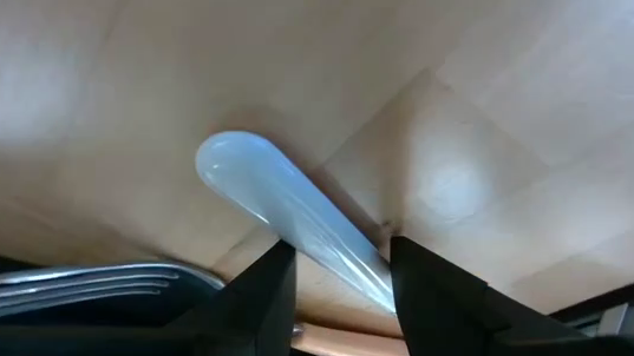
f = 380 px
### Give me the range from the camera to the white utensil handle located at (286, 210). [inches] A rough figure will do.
4 inches.

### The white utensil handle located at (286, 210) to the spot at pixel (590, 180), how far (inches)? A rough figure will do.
3 inches.

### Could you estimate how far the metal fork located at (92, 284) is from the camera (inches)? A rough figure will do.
4 inches.

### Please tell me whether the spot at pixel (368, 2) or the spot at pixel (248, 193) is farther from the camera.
The spot at pixel (248, 193).

